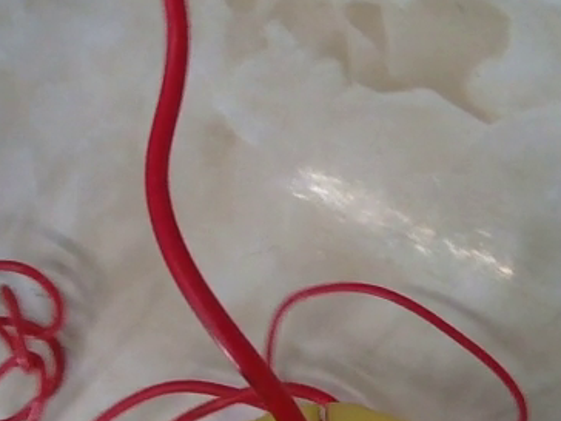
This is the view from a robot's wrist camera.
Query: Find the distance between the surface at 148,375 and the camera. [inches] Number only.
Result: 6.4
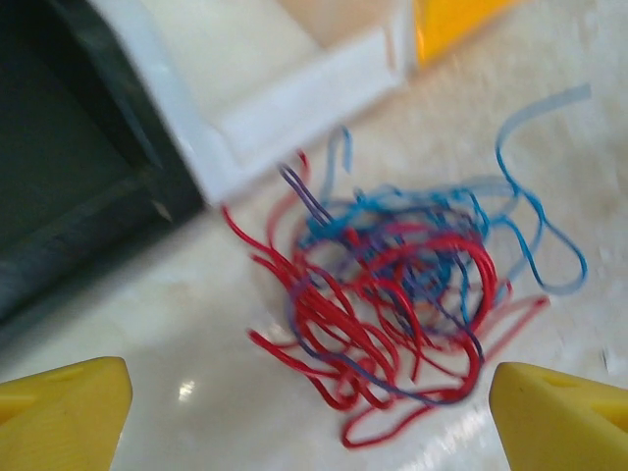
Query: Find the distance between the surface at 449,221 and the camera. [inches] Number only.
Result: 7.8
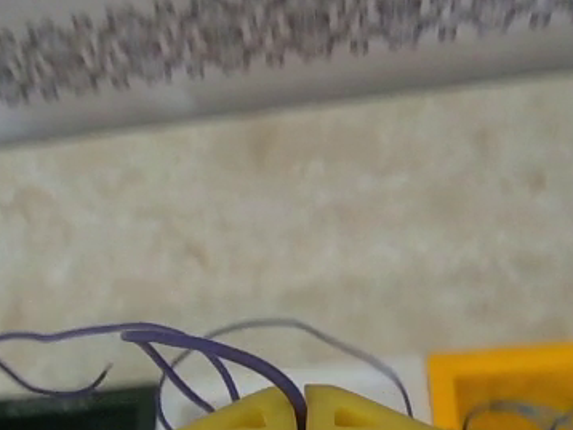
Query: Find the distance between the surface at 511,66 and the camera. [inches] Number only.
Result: 17.1
